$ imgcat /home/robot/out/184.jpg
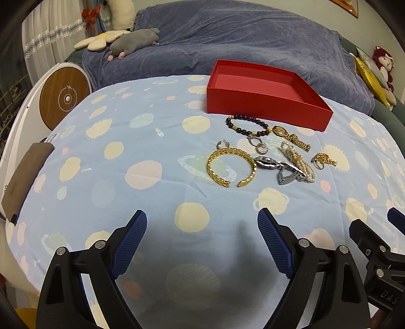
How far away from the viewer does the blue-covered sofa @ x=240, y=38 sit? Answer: 83.6 cm
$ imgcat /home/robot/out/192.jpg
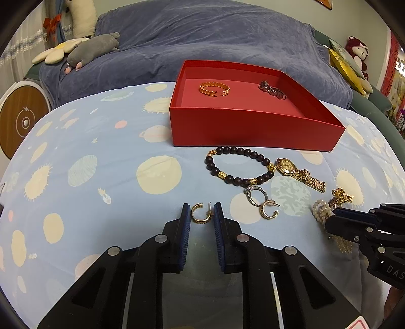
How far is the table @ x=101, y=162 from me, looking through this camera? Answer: 15.6 cm
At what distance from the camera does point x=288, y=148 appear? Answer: 18.4 cm
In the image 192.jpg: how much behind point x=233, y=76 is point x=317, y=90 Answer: 37.9 cm
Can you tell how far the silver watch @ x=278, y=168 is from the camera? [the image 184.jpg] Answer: 18.7 cm
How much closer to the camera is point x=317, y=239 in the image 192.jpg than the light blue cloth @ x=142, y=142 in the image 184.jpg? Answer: 11.3 cm
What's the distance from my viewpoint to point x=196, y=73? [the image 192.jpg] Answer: 31.1 cm
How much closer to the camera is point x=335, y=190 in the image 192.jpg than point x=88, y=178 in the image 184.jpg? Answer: 3.6 cm
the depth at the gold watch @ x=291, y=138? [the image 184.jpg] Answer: 22.0 cm
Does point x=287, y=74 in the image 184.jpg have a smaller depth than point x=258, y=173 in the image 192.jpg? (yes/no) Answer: No
